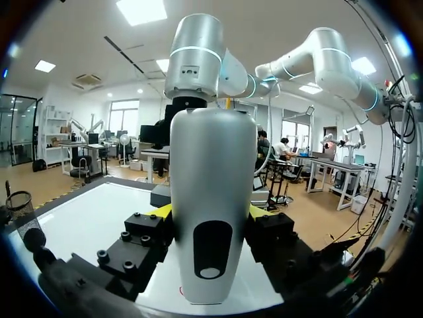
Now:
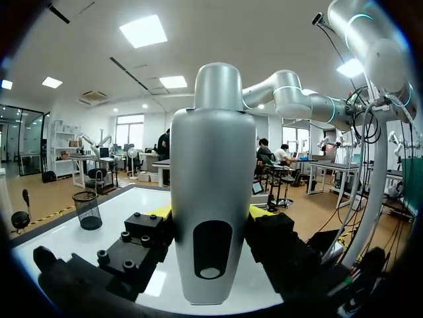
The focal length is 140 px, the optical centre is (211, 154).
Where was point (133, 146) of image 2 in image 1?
[126, 132]
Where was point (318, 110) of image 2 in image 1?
[364, 91]
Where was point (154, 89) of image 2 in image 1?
[151, 73]
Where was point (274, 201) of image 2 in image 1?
[274, 198]
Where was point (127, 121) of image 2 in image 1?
[122, 107]
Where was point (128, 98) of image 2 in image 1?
[123, 82]
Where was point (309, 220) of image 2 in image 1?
[309, 220]
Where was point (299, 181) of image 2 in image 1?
[299, 178]
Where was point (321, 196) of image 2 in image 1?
[321, 195]
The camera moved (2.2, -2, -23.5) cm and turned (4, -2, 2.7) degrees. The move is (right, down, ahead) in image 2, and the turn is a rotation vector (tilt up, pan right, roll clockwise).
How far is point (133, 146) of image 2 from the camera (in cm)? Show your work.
Match in image 1: (126, 132)
Lens distortion: too large to triangulate
Depth by eye ≈ 529.3 cm
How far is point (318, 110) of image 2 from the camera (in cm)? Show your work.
Match in image 1: (364, 91)
Lens distortion: too large to triangulate
Depth by eye ≈ 40.4 cm
